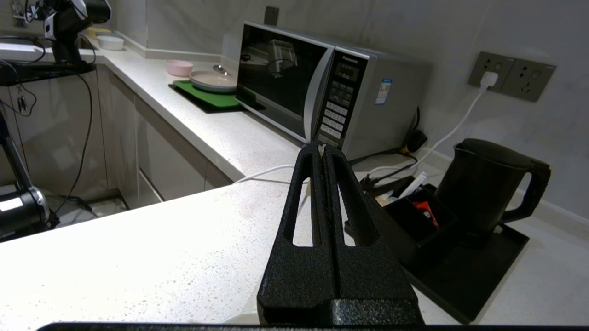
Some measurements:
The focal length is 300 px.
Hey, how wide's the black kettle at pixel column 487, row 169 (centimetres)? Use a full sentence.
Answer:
The true width of the black kettle at pixel column 487, row 169 is 18.3 cm.
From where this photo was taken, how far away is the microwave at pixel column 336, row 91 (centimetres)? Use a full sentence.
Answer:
The microwave at pixel column 336, row 91 sits 70.8 cm from the camera.
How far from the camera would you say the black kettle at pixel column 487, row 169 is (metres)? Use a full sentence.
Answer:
Along the camera's viewing axis, the black kettle at pixel column 487, row 169 is 0.532 m out.
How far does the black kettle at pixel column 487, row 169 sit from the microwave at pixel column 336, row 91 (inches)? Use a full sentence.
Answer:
In the real scene, the microwave at pixel column 336, row 91 and the black kettle at pixel column 487, row 169 are separated by 13.9 in, point to point.
